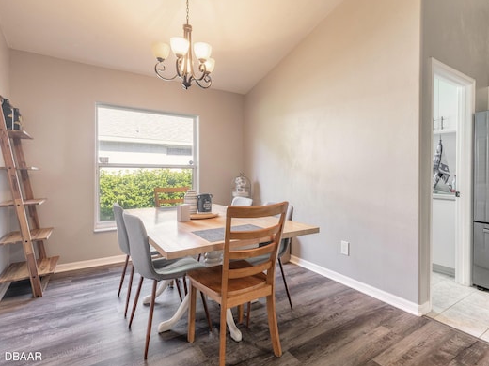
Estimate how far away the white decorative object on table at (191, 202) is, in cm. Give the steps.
Edge pixels: (191, 189), (191, 213)
Actual size ≈ 22.3 cm
Size in the image = 213 − 189 = 24 px
Focal length ≈ 270 px
Distance = focal length × actual size ÷ size in the image = 270 × 22.3 ÷ 24 = 250.9 cm
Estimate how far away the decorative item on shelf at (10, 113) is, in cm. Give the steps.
Edge pixels: (6, 98), (13, 130)
Actual size ≈ 29.9 cm
Size in the image = √((13 − 6)² + (130 − 98)²) = 33 px
Distance = focal length × actual size ÷ size in the image = 270 × 29.9 ÷ 33 = 244.6 cm
